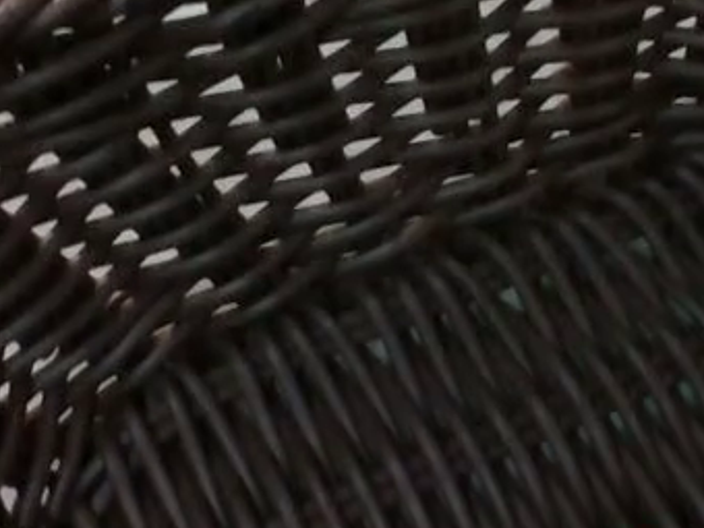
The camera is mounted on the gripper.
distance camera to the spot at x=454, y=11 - 16.5 centimetres.
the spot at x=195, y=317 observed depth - 18.1 centimetres.
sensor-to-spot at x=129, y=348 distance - 17.8 centimetres.
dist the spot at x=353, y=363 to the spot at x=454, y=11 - 5.2 centimetres.
